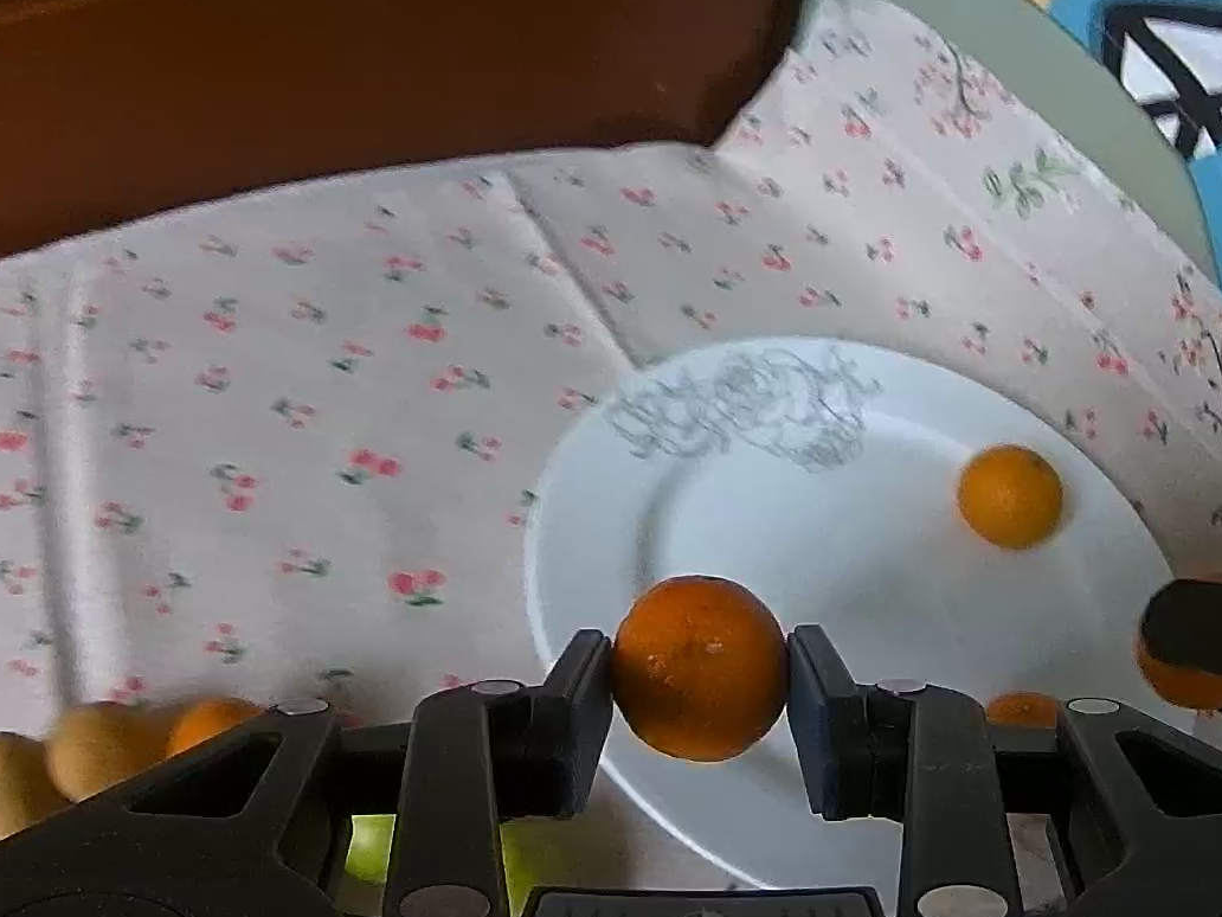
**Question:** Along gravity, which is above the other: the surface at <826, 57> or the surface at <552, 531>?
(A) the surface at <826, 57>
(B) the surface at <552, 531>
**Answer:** (A)

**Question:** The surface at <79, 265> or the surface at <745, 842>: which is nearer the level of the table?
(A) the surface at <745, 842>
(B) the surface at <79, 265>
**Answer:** (B)

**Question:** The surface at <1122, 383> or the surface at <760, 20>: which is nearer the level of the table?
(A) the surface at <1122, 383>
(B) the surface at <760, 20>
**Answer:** (A)

